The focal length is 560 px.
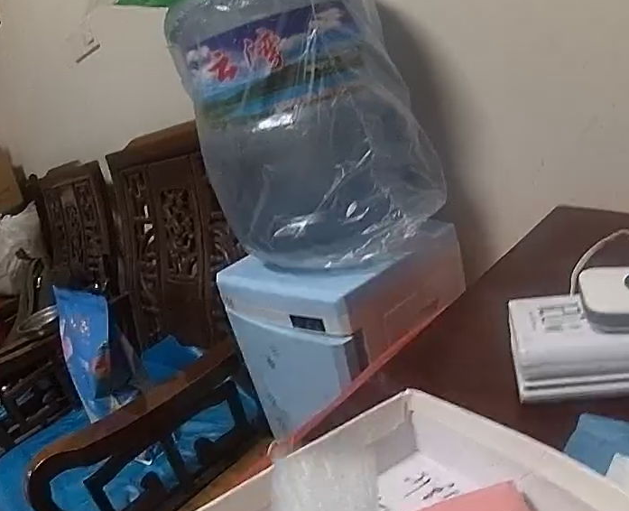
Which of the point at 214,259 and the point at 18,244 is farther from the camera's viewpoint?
the point at 18,244

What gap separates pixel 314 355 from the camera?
2.207 ft

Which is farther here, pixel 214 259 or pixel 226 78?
pixel 214 259

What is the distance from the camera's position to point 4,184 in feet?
6.69

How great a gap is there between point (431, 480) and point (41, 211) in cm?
198.7

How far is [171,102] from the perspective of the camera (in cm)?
118.5

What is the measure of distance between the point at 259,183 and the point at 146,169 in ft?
2.15

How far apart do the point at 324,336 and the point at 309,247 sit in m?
0.11

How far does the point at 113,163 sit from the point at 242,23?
2.801 ft

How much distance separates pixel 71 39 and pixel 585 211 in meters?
1.37

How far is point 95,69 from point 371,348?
1.14 m

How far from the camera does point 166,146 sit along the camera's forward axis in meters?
1.15

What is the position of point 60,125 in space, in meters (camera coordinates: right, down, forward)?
(-0.808, -0.466, 1.653)

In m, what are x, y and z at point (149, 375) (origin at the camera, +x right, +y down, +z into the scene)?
(-0.338, 0.233, 1.083)

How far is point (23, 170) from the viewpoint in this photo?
2.09 metres

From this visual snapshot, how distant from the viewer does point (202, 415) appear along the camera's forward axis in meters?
0.98

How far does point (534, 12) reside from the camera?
59.3 centimetres

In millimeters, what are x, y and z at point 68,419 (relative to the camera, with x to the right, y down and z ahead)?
(-596, 364, 1202)

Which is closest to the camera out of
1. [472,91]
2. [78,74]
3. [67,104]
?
[472,91]

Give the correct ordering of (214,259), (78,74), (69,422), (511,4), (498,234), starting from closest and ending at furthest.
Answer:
(511,4) → (498,234) → (214,259) → (69,422) → (78,74)

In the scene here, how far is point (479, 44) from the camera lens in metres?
0.67

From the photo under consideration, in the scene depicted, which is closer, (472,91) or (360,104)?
(360,104)

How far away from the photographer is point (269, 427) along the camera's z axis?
0.97 m
